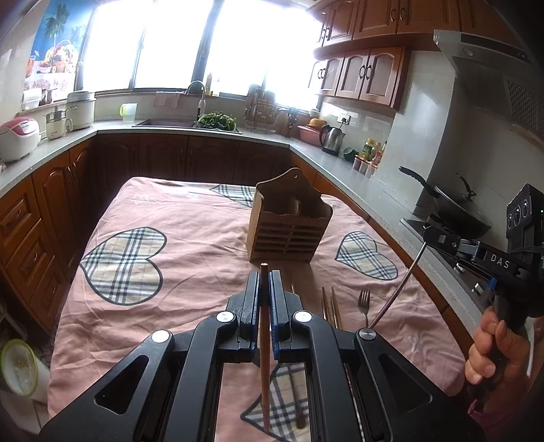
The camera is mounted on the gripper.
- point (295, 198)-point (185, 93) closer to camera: point (295, 198)
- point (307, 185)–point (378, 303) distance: 0.302 m
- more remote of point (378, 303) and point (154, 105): point (154, 105)
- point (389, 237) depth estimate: 0.620 m
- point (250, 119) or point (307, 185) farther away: point (250, 119)
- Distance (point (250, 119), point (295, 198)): 1.493 m
